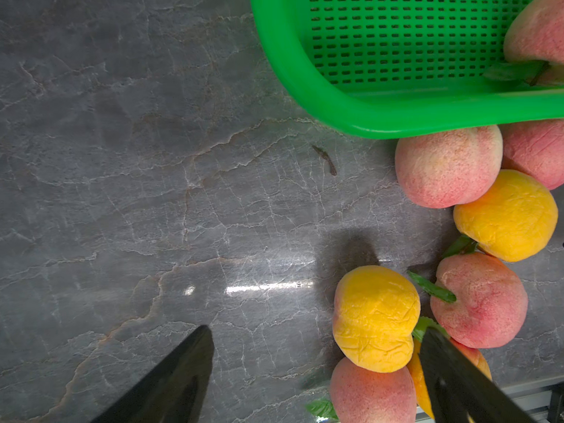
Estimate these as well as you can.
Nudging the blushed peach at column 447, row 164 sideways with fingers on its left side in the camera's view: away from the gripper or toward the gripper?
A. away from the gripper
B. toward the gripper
A
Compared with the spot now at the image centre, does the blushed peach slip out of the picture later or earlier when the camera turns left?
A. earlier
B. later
A
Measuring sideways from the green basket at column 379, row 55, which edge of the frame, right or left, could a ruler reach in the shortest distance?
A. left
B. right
B
